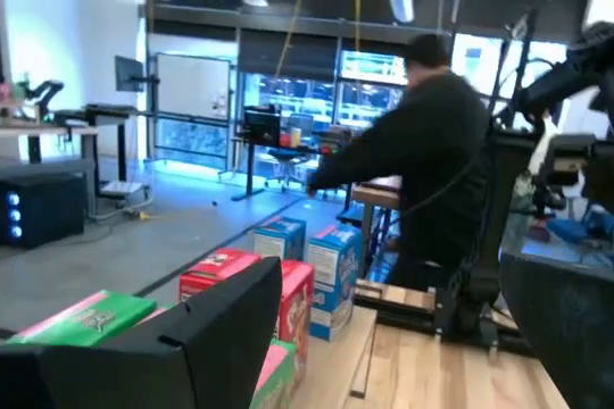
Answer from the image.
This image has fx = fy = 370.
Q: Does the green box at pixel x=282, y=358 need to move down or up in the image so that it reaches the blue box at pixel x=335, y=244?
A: Up.
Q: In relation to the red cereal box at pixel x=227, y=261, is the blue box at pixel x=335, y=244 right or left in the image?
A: Right.
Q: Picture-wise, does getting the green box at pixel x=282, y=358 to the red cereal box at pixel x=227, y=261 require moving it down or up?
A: Up.
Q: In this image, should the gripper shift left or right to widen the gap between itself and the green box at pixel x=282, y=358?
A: Right.
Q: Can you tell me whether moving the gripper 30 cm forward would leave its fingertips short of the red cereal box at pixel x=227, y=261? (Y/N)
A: N.
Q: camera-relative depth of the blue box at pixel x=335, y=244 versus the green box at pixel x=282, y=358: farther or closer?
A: Farther.
